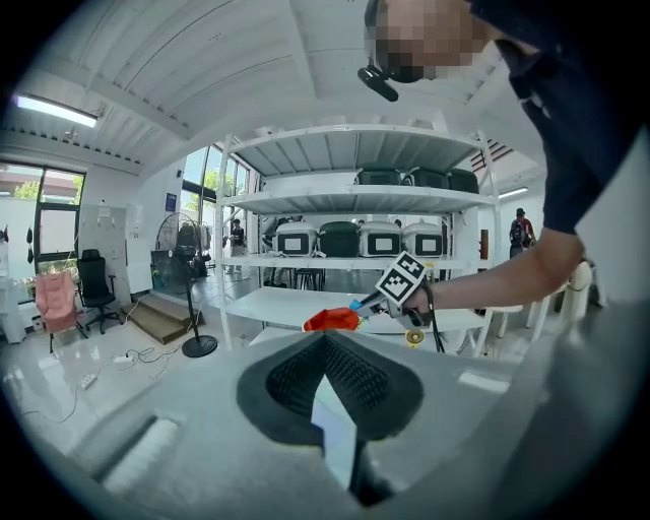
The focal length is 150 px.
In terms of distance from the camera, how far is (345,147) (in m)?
1.019

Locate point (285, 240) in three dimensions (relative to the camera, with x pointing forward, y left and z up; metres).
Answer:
(1.053, 0.262, 0.116)

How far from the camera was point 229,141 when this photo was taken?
0.897 meters

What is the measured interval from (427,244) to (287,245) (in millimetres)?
964

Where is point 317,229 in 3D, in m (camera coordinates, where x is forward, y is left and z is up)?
(1.106, 0.044, 0.203)

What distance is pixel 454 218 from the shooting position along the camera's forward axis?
1.215 meters

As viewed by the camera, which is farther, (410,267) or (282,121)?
(282,121)

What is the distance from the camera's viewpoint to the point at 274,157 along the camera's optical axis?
44.68 inches

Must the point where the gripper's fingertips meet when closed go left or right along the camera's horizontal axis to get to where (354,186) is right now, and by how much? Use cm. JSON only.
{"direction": "right", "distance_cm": 16.7}

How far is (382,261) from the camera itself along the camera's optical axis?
2.668 ft

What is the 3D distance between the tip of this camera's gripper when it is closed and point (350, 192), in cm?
81.9

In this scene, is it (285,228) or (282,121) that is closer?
(285,228)

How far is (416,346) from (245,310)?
1.065m

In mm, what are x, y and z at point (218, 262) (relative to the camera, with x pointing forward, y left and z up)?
(977, 749, -42)

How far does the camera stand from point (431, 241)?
93.2 cm

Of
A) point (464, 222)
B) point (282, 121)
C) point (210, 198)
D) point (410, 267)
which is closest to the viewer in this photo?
point (410, 267)

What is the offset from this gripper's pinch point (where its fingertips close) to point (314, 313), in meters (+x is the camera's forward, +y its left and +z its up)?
(0.921, 0.071, -0.342)

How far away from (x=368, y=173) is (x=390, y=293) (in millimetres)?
892

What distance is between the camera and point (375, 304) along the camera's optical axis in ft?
1.082

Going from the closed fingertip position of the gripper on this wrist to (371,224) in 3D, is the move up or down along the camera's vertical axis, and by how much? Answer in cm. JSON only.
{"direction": "up", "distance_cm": 26.9}

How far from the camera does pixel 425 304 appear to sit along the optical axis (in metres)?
0.278

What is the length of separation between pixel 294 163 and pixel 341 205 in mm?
603

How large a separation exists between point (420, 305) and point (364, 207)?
110.4 centimetres

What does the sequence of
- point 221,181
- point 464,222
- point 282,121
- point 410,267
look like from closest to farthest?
point 410,267
point 221,181
point 464,222
point 282,121

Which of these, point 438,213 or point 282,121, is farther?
point 282,121

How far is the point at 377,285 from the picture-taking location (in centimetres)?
30.4

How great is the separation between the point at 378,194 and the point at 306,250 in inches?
22.49
